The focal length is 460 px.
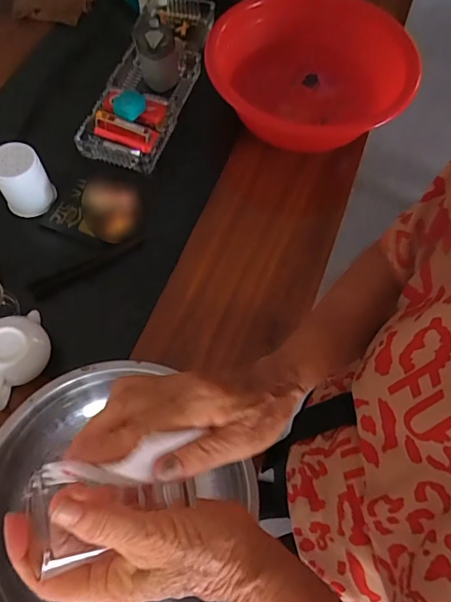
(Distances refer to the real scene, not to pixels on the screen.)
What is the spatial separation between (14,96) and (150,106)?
220 millimetres

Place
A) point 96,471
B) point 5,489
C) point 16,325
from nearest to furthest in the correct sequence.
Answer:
point 96,471
point 5,489
point 16,325

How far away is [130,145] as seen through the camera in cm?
66.4

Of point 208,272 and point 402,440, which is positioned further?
point 208,272

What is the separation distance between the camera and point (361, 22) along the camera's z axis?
72.0 cm

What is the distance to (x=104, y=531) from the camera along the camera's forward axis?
9.03 inches

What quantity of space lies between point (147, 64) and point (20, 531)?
0.651m

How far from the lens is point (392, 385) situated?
31.1 cm

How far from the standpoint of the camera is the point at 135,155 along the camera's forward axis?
2.191ft

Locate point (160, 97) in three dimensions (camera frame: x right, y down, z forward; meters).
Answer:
(-0.100, -0.314, 0.703)

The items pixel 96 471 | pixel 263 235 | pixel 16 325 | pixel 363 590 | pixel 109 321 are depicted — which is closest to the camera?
pixel 96 471

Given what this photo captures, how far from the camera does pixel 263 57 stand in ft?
2.364

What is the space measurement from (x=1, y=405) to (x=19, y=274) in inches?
6.67

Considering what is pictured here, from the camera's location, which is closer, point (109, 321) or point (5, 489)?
point (5, 489)

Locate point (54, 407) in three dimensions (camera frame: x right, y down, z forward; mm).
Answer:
(-176, 110, 479)

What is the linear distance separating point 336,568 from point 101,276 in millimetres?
419

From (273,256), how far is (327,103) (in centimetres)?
28.6

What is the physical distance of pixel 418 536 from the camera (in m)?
0.301

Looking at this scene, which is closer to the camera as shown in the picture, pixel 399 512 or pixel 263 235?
pixel 399 512

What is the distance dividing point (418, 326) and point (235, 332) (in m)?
0.303

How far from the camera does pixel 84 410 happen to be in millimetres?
505

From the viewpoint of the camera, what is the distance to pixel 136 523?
237 mm

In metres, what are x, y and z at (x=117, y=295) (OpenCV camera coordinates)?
(-0.138, -0.007, 0.592)
